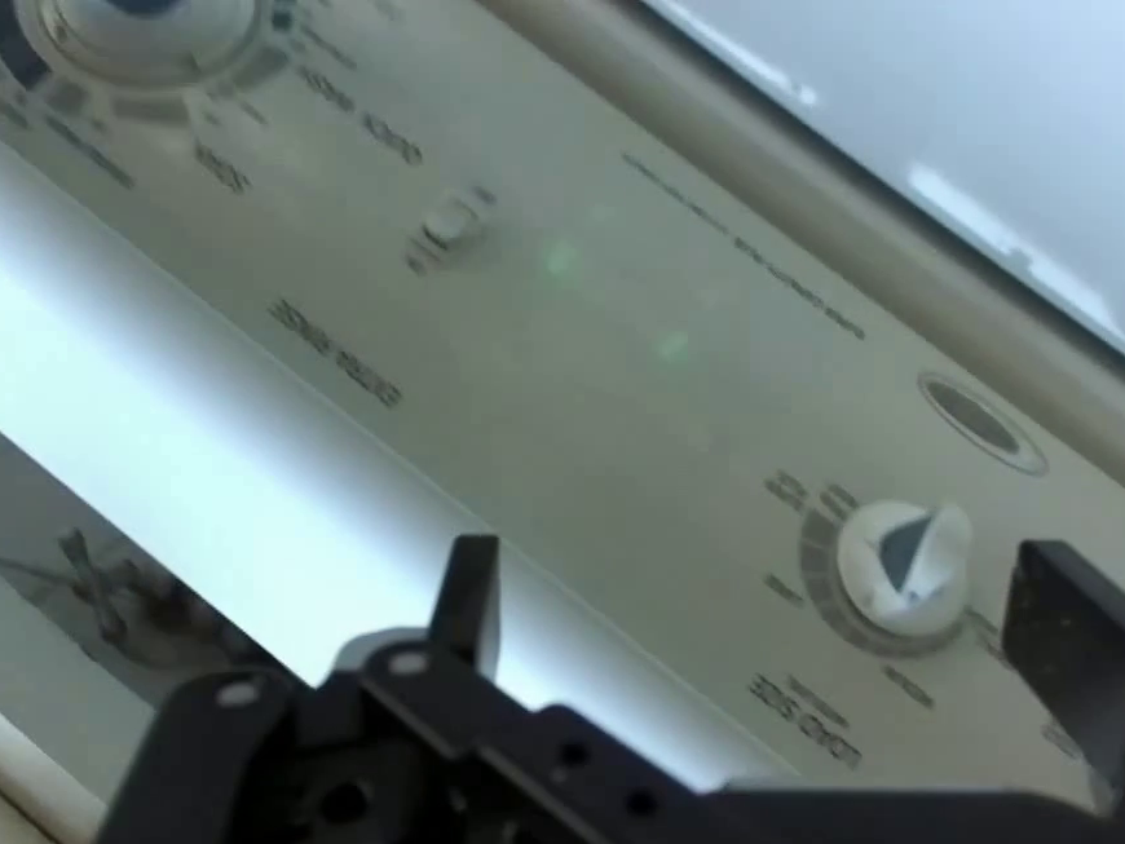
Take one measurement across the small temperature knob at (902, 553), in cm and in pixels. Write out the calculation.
Actual size ~ 3.9 cm
Edge pixels: (897, 634), (906, 503)
Size in pixels = sqrt((906 - 897)**2 + (634 - 503)**2) = 131 px
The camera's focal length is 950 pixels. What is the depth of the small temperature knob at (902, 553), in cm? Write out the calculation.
Depth = focal length * actual size / size in pixels = 950 * 3.9 / 131 = 28.3 cm
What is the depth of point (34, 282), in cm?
28.5
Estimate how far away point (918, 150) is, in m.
0.32
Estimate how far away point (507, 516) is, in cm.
26.8
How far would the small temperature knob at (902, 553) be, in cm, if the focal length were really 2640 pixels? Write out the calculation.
Depth = focal length * actual size / size in pixels = 2640 * 3.9 / 131 = 78.6 cm
